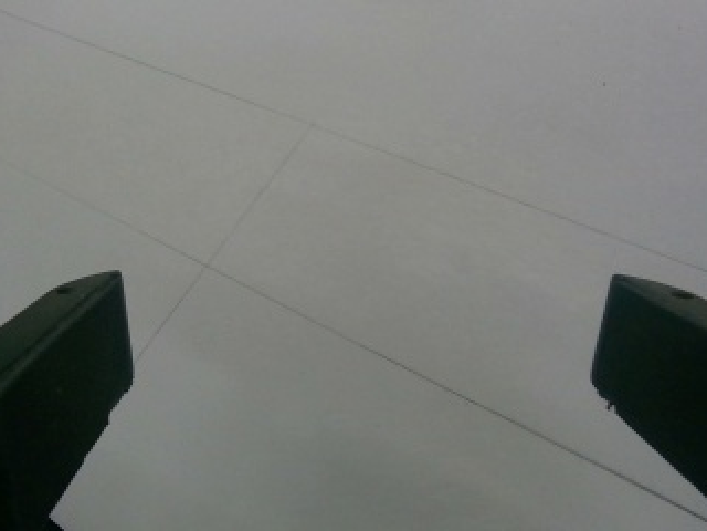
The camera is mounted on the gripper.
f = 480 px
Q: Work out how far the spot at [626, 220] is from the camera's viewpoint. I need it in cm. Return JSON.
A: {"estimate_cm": 21.7}
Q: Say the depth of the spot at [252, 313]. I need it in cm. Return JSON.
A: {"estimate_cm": 19.8}
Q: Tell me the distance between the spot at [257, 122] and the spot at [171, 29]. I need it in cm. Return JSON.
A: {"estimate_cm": 10.1}
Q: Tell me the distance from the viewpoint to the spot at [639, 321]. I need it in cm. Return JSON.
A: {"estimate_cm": 8.3}
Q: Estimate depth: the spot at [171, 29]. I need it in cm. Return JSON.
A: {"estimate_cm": 28.7}
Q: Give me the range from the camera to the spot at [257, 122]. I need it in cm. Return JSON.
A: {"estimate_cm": 24.8}
